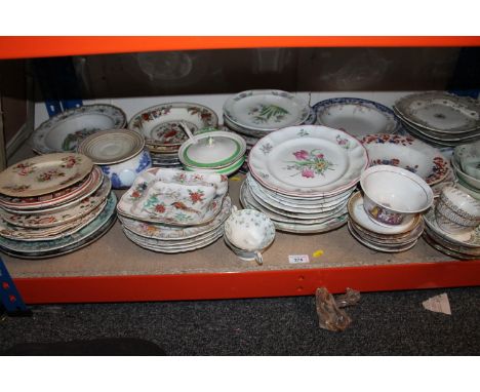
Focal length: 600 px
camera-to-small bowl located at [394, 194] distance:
1.22 meters
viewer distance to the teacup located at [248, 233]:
1.20 meters
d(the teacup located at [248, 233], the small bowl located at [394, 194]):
0.30 meters
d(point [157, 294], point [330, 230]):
0.37 meters
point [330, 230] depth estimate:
1.20 meters
